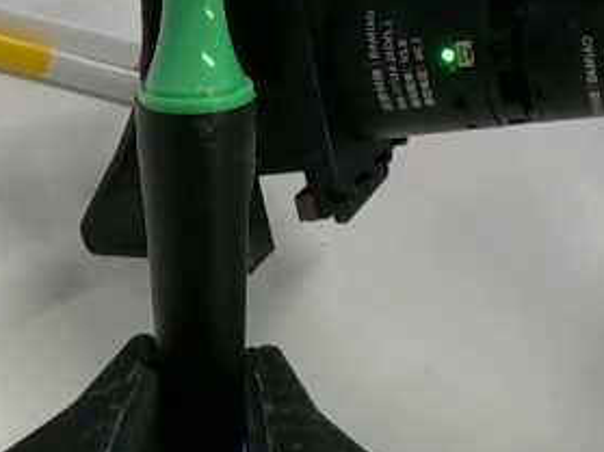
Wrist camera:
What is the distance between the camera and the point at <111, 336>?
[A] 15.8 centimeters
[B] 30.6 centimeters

B

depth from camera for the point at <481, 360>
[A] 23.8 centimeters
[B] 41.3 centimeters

B

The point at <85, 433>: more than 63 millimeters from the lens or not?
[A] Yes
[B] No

A

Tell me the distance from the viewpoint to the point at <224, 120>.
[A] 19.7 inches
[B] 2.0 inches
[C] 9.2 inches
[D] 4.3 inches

D

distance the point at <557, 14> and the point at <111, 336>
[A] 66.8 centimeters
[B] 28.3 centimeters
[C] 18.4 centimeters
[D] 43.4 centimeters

C

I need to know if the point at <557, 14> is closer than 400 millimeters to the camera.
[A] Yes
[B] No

A

